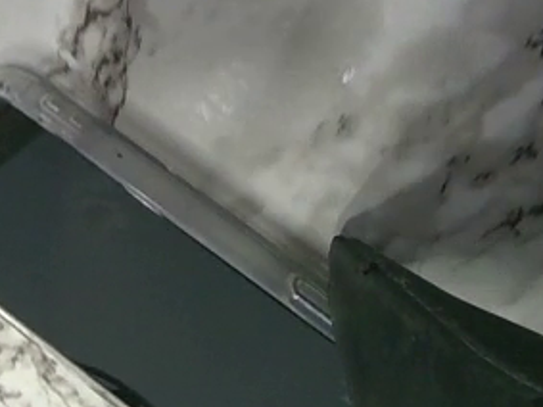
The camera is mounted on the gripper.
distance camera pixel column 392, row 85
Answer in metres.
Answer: around 0.129 m
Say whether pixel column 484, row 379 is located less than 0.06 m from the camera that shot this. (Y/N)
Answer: N
